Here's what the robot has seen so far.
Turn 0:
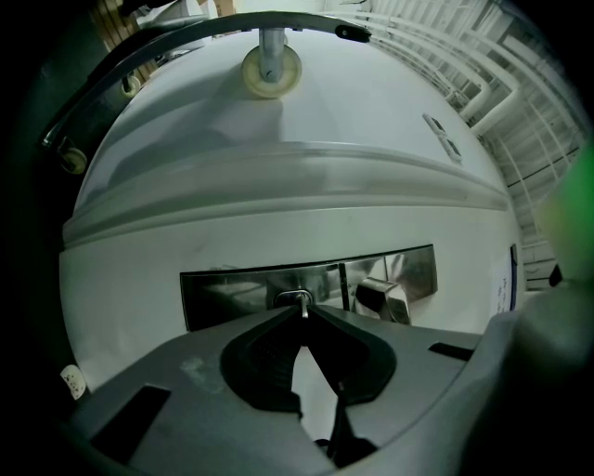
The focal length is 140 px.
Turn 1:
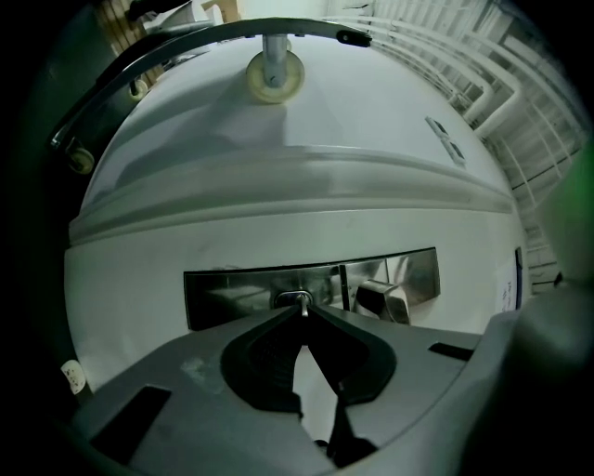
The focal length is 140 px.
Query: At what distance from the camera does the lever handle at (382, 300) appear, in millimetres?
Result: About 89 mm from the camera.
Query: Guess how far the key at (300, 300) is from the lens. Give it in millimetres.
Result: Around 125 mm.
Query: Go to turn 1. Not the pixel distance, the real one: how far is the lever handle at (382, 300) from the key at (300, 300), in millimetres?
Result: Close to 71 mm.
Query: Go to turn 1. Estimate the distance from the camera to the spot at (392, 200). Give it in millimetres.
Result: Approximately 173 mm.
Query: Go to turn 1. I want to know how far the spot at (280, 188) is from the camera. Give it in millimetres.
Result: Depth: 171 mm.
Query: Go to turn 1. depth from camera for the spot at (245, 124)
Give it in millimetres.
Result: Around 224 mm.
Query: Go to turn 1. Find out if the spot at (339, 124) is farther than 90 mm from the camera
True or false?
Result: true
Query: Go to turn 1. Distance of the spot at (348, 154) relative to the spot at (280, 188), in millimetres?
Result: roughly 119 mm
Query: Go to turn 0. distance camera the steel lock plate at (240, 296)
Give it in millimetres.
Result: The camera is 124 mm from the steel lock plate at (240, 296).
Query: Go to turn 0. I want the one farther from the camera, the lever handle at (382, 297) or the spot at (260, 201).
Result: The spot at (260, 201) sits farther back.
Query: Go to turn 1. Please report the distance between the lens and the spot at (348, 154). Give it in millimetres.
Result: Around 190 mm.
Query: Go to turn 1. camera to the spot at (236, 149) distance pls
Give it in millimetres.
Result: Estimated at 195 mm.
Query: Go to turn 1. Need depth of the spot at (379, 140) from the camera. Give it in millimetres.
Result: Its depth is about 214 mm.
